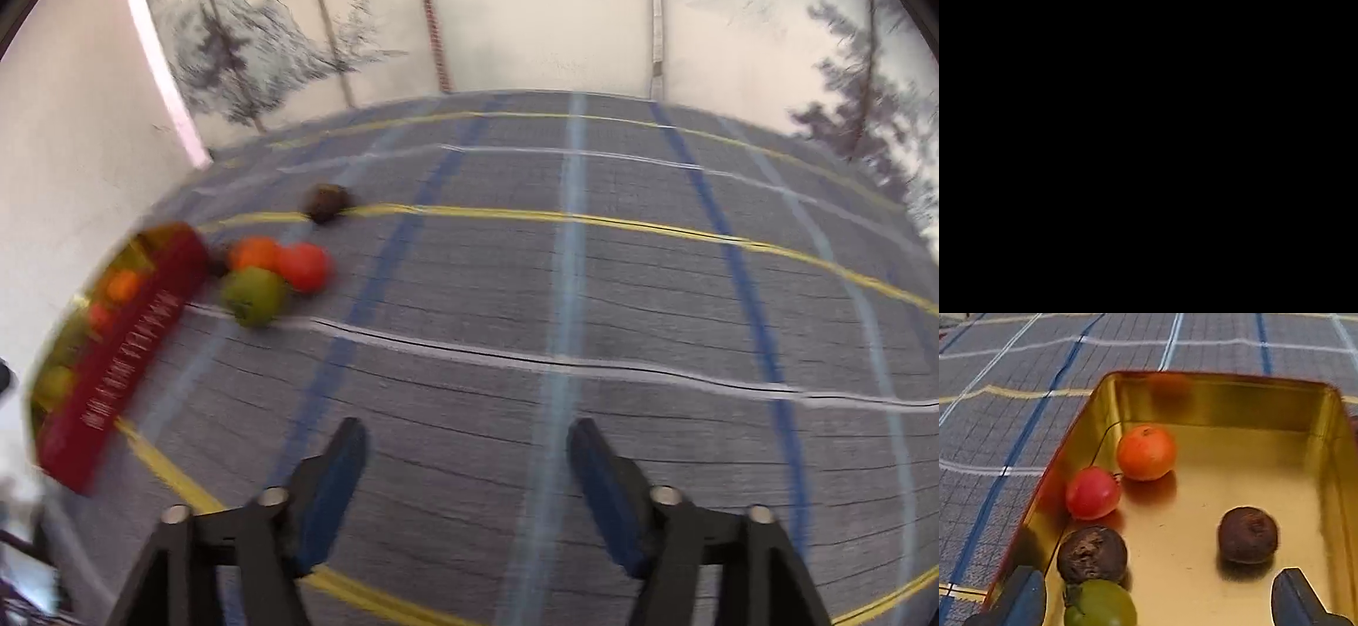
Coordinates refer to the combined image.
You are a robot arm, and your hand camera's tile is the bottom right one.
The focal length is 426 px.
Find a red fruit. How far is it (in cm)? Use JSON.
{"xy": [1093, 493], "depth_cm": 25.4}
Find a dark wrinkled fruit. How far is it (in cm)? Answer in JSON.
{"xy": [1093, 555], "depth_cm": 21.7}
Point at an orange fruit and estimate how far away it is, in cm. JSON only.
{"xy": [1146, 451], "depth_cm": 27.5}
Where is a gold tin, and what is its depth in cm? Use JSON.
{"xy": [1341, 478], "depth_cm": 26.3}
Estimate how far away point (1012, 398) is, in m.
0.394
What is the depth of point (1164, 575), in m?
0.235
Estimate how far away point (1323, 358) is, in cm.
42.5
